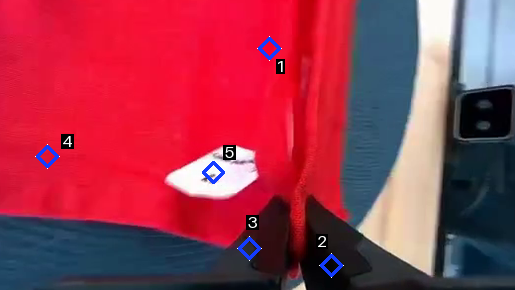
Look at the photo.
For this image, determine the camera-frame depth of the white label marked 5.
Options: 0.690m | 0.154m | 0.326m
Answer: 0.154m
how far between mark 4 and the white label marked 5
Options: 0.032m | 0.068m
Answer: 0.068m
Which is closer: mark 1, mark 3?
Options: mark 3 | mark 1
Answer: mark 3
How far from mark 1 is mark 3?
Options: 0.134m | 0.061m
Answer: 0.134m
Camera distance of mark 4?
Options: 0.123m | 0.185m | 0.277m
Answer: 0.123m
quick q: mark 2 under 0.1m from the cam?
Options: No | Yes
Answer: Yes
